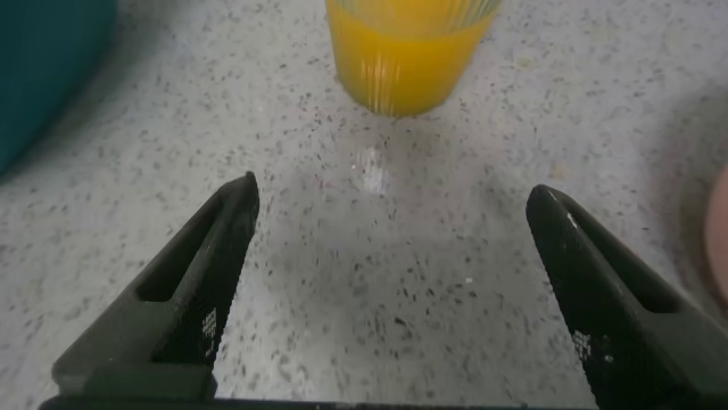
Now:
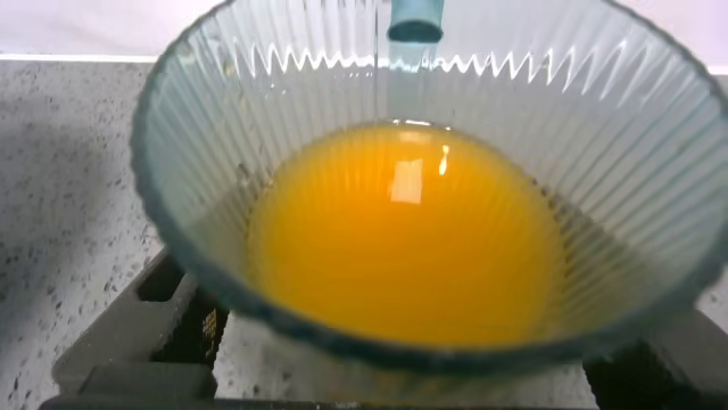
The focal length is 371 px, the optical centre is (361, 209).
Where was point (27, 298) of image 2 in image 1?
[153, 29]
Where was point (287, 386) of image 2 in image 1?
[328, 94]
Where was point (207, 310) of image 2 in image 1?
on the gripper
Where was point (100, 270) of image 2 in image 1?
[198, 17]
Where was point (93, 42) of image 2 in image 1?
out of view
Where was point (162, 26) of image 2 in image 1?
out of view
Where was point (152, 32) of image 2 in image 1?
out of view
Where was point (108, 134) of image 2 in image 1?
out of view
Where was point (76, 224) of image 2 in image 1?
out of view
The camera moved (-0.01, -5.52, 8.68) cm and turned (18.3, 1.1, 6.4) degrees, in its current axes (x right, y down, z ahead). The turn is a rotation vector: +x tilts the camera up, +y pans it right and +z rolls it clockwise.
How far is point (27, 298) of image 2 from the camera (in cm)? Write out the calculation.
In image 1: (153, 29)
Lens distortion: small
Corrected for the turn = (153, 29) rotated by (-18.3, -1.1, -6.4) degrees = (151, 180)
Parallax in x = 151 − 27 = 124 px
Pixels from centre = 151 − 361 = -210 px
Depth = (focal length × move right − pixels from centre × move ahead) ÷ parallax = (371 × (-0.01) − (-210) × 8.68) ÷ 124 = (-3.71 − (-1822.8)) ÷ 124 = 1819.09 ÷ 124 = 14.7 cm
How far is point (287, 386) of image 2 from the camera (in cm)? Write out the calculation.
In image 1: (328, 94)
Lens distortion: small
Corrected for the turn = (328, 94) rotated by (-18.3, -1.1, -6.4) degrees = (317, 220)
Parallax in y = 220 − 386 = -166 px
Pixels from centre = 220 − 209 = 11 px
Depth = (focal length × move down − pixels from centre × move ahead) ÷ parallax = (371 × (-5.52) − 11 × 8.68) ÷ (-166) = (-2047.92 − 95.48) ÷ (-166) = -2143.4 ÷ (-166) = 12.9 cm
